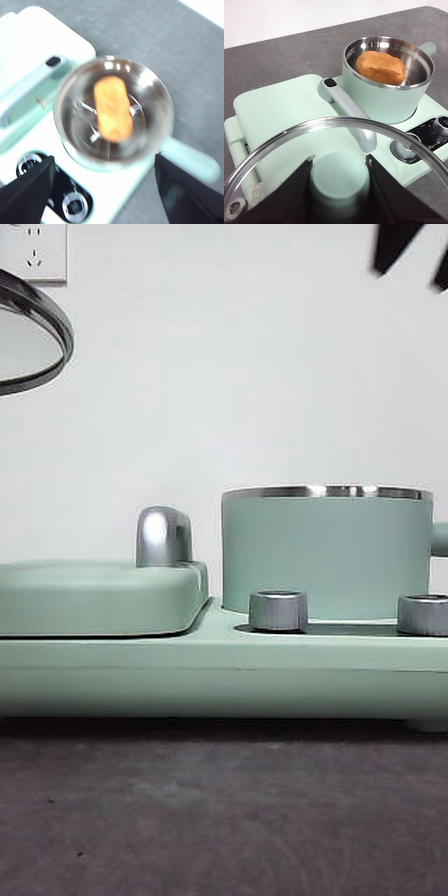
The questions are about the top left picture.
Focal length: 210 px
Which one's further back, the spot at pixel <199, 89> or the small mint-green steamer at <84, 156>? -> the spot at pixel <199, 89>
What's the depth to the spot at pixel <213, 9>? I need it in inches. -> approximately 20.5 in
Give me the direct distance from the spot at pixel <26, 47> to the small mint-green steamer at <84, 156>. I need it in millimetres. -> approximately 219 mm
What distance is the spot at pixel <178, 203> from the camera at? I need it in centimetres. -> approximately 9.2 cm
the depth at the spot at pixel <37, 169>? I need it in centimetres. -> approximately 10.0 cm
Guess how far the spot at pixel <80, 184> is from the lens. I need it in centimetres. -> approximately 31.1 cm
